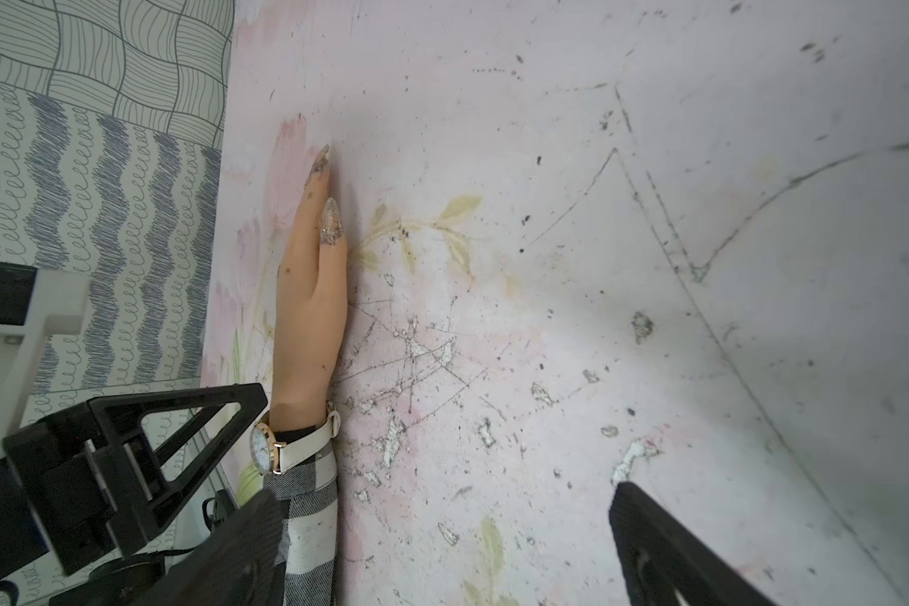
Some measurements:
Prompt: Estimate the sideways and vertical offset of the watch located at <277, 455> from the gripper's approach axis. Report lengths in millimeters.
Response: left 107 millimeters; down 93 millimeters

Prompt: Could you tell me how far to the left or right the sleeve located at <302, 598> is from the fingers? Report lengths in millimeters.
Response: left 97 millimeters

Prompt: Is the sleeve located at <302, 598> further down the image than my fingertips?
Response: yes

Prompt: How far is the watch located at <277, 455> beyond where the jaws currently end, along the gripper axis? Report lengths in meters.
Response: about 0.099 meters

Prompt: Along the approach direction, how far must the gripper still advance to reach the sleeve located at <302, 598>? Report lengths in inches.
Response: about 2.7 inches

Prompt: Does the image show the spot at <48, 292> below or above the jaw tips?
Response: above

